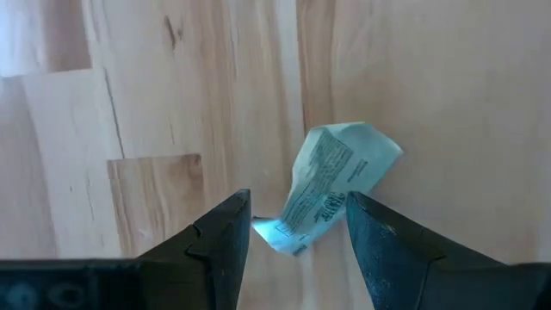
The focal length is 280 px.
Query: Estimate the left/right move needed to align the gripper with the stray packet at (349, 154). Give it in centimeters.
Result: 1.9 centimeters to the right.
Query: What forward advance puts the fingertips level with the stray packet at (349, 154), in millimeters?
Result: Approximately 11 millimeters.
